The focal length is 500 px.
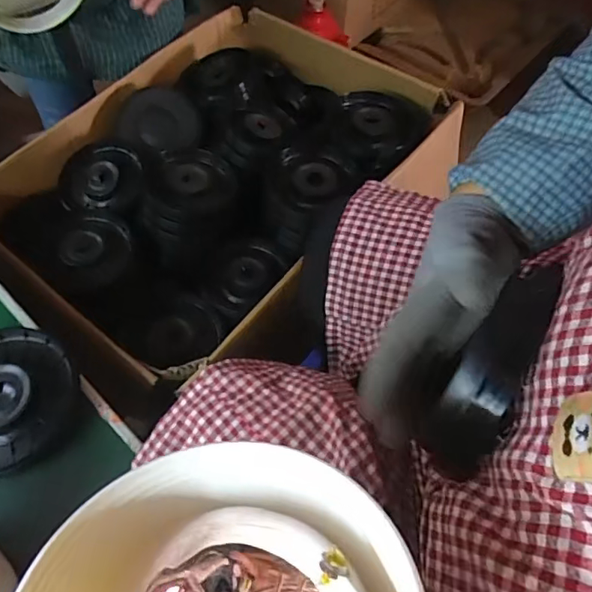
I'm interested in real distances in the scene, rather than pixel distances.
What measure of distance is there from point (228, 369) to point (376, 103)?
597 mm

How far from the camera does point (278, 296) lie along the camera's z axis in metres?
0.620

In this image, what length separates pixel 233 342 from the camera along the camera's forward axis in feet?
1.929

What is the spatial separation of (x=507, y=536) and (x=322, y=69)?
2.827 ft

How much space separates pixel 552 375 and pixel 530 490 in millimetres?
56

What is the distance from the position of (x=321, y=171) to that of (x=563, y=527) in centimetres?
58.7

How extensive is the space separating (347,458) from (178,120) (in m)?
0.651

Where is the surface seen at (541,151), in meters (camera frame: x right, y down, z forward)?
(0.161, -0.097, 0.348)

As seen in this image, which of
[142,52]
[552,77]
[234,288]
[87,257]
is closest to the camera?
[552,77]

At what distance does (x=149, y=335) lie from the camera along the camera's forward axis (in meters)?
0.661

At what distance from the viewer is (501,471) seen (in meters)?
0.279

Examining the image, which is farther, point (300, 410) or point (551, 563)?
point (300, 410)

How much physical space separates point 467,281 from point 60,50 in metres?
0.824

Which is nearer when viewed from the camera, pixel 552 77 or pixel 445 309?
pixel 445 309

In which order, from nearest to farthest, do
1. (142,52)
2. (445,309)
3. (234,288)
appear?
(445,309) < (234,288) < (142,52)

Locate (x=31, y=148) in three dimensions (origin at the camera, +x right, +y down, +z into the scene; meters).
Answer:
(-0.414, -0.230, 0.720)

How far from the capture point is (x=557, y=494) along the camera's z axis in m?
0.234

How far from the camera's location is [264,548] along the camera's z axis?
23.7 cm

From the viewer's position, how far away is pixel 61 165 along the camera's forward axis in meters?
0.757

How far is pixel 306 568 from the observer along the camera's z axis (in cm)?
23.0

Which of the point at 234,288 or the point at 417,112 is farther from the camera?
the point at 417,112

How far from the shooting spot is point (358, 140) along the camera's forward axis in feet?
2.595

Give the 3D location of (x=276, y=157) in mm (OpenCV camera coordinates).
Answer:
(-34, -219, 773)
